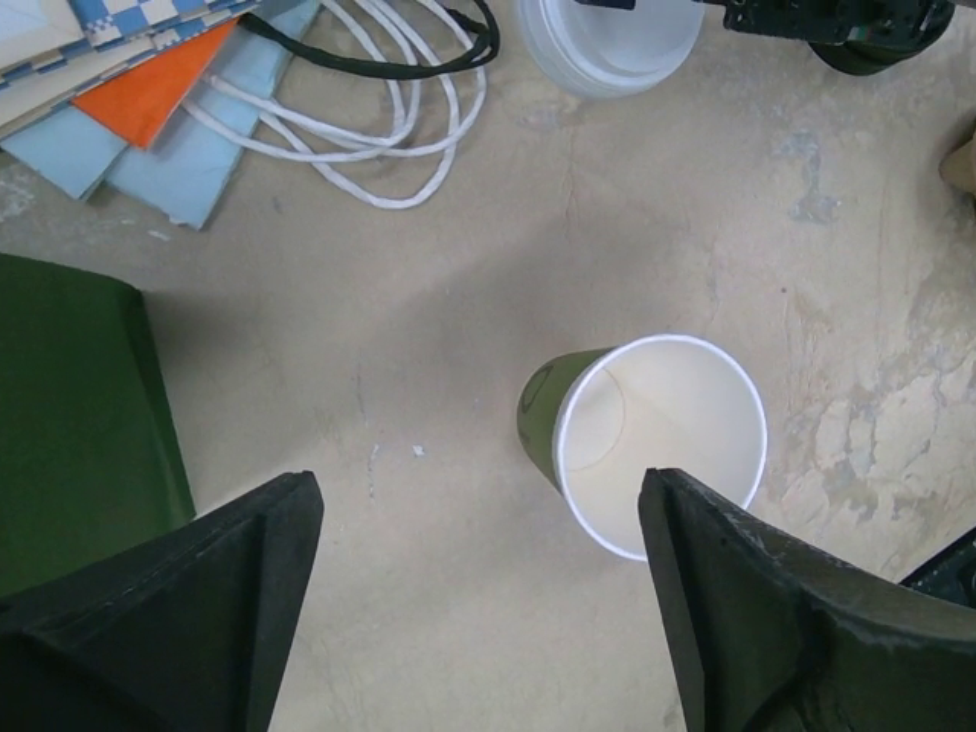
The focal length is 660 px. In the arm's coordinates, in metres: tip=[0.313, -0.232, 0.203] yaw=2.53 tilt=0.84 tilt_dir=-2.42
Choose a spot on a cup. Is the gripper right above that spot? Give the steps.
Cup: pixel (644, 404)
Spot straight below the gripper: (402, 414)
Offset right in the picture ≈ 0.123 m
Offset up in the picture ≈ 0.004 m
Picture right, in the arm's axes = (cos(yaw), sin(yaw)) = (cos(2.53), sin(2.53)) = (-0.819, 0.574)
Picture up, in the arm's axes = (-sin(yaw), cos(yaw)) = (-0.574, -0.819)
Move = offset right · picture right + offset up · picture up = 0.123 · (-0.819, 0.574) + 0.004 · (-0.574, -0.819) = (-0.103, 0.067) m
Goal = tip + move = (0.313, -0.232) + (-0.103, 0.067) = (0.210, -0.165) m
Length of the move = √((-0.103)² + 0.067²) = 0.123 m
Lined up (within 0.02 m)? 0.123 ≥ 0.02, so no
